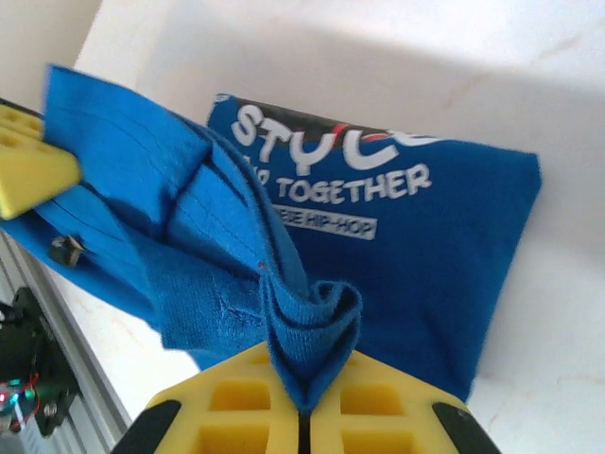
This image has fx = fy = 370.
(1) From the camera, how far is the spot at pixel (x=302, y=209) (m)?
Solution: 0.221 meters
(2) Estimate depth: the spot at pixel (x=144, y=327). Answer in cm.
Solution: 34.5 centimeters
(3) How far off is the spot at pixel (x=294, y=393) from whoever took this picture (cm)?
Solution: 6.5 centimeters
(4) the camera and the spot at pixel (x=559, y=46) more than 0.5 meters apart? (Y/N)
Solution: N
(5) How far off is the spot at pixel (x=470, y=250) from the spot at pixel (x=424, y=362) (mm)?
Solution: 59 millimeters
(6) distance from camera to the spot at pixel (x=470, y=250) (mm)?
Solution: 181 millimeters
